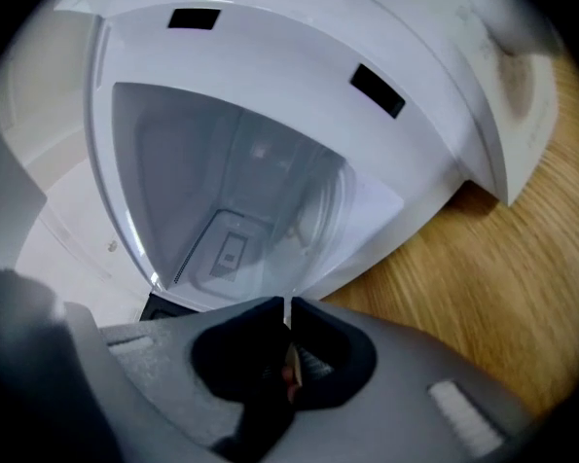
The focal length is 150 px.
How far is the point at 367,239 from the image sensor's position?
0.090 m

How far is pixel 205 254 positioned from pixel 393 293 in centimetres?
32.1

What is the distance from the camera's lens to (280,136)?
24.6 cm

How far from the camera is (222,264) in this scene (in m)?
0.300

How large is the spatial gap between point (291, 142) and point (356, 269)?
0.253m

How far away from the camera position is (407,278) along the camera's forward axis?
9.2cm

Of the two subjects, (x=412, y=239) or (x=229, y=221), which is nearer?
(x=412, y=239)

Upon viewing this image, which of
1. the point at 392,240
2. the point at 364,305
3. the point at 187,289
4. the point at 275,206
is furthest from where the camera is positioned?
the point at 275,206

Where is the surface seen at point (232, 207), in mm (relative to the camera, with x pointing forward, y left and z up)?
(373, 154, 63)

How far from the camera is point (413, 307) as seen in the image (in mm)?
79

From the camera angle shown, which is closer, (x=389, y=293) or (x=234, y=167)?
(x=389, y=293)

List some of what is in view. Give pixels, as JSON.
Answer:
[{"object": "clear glass turntable plate", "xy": [268, 219]}]

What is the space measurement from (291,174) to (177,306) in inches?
13.24

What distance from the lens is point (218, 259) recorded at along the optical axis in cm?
30.1

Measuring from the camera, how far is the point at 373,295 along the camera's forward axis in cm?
11.6

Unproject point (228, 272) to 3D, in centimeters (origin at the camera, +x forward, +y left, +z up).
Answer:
(29.2, 13.0, -8.9)

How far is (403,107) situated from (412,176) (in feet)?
0.108

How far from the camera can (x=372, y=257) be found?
0.328 ft
